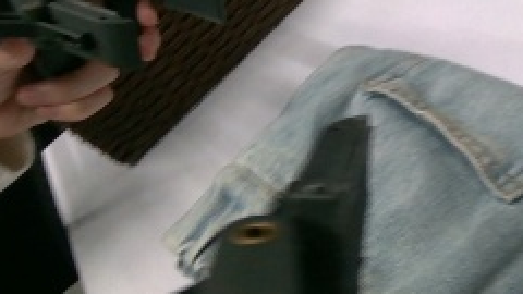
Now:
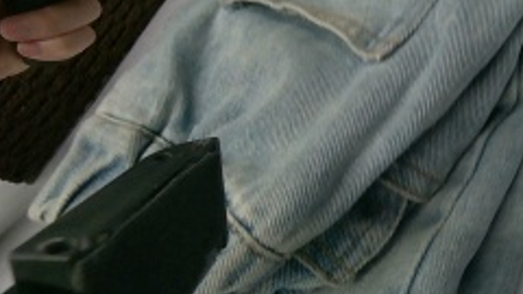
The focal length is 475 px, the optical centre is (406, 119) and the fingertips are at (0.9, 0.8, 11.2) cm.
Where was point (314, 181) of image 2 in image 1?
out of view
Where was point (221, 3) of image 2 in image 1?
[360, 87]
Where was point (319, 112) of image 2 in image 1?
[444, 233]
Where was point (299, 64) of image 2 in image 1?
[431, 178]
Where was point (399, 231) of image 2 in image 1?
out of view
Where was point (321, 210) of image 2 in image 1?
out of view
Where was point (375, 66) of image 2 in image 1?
[504, 205]
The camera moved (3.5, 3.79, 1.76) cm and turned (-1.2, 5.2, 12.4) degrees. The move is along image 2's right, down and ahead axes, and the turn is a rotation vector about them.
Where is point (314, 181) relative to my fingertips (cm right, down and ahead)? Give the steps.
Match in image 1: out of view, so can't triangulate
Depth ≈ 13.8 cm
Right of the camera = (x - centre x) · depth / focal length = (314 - 406) · 13.8 / 475 = -2.7 cm
Down from the camera = (y - centre y) · depth / focal length = (181 - 119) · 13.8 / 475 = 1.8 cm
Offset = (right, down, depth) - fingertips = (-2.7, 1.8, 13.8) - (0.9, 0.8, 11.2) = (-3.6, 1.0, 2.6) cm
Between the fingers? no
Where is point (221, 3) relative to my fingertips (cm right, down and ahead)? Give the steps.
Match in image 1: (360, 87)
Lens distortion: small
Without the rotation = (360, 87) rotated by (1.2, -5.2, -12.4) degrees = (309, 92)
Parallax in y = 92 - 3 = 89 px
Pixels from centre = 92 - 119 = -27 px
Depth = (focal length · move down - pixels from centre · move ahead) / parallax = (475 · 3.79 - (-27) · 1.76) / 89 = (1800.25 - (-47.52)) / 89 = 1847.77 / 89 = 20.8 cm
Right of the camera = (x - centre x) · depth / focal length = (221 - 406) · 20.8 / 475 = -8.1 cm
Down from the camera = (y - centre y) · depth / focal length = (3 - 119) · 20.8 / 475 = -5.1 cm
Offset = (right, down, depth) - fingertips = (-8.1, -5.1, 20.8) - (0.9, 0.8, 11.2) = (-9.0, -5.9, 9.6) cm
Between the fingers? no
